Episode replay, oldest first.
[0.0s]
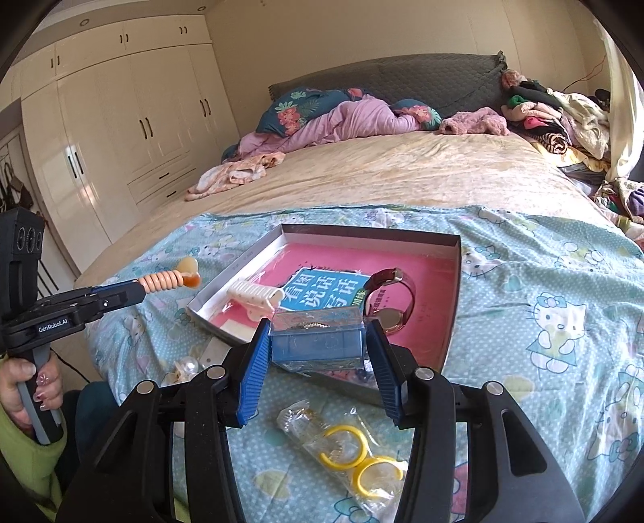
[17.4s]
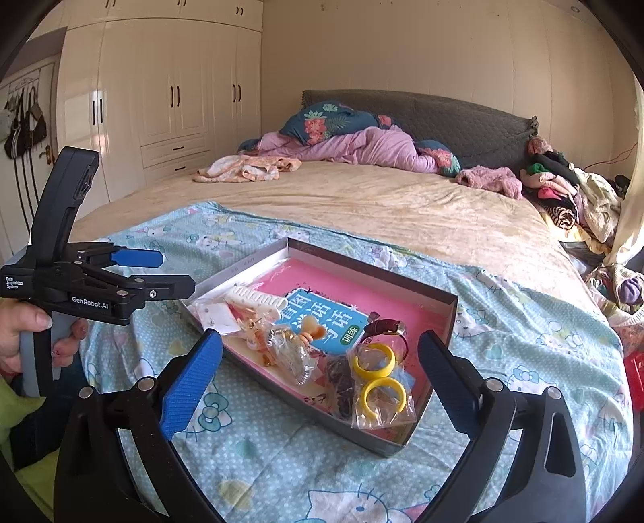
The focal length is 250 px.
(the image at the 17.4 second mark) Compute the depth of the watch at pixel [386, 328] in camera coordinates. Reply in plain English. The distance from the camera to the watch at pixel [386, 328] is 21.1 cm.
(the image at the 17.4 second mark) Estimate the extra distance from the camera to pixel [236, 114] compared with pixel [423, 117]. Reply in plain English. Depth-wise, pixel [236, 114] exceeds pixel [423, 117] by 68.9 cm.
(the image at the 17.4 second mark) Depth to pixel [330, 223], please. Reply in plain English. The range from the camera to pixel [330, 223] is 59.4 cm.
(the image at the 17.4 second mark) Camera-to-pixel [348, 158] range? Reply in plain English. Along the camera's viewing axis, pixel [348, 158] is 145.7 cm out.
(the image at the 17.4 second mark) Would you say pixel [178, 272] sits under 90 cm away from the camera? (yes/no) Yes.
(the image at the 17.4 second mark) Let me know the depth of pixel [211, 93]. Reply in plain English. Looking through the camera, pixel [211, 93] is about 192.4 cm away.
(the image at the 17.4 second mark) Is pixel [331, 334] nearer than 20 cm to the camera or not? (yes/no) No.
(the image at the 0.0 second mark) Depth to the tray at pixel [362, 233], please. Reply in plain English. The scene depth at the tray at pixel [362, 233] is 36.3 cm.
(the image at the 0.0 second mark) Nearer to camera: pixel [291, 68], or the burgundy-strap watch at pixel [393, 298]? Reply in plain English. Measured from the camera, the closer of pixel [291, 68] and the burgundy-strap watch at pixel [393, 298] is the burgundy-strap watch at pixel [393, 298].
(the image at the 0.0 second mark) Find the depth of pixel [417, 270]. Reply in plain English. Pixel [417, 270] lies at roughly 30.4 cm from the camera.
